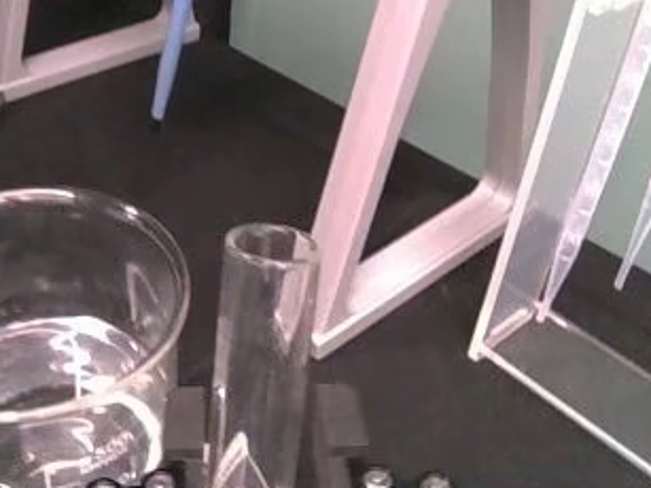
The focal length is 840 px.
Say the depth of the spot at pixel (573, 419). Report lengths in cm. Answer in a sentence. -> Relative to the camera, the spot at pixel (573, 419) sits at a depth of 38.4 cm.
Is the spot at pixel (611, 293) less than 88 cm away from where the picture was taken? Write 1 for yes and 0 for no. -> 1
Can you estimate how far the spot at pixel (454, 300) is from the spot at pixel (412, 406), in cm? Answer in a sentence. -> Going straight from the spot at pixel (412, 406) to the spot at pixel (454, 300) covers 7.3 cm.
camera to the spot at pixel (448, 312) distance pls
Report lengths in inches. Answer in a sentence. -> From the lens, the spot at pixel (448, 312) is about 16.8 in away.
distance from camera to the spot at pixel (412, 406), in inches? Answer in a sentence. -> The spot at pixel (412, 406) is at a depth of 15.0 in.
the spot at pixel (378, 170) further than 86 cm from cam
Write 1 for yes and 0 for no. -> 0
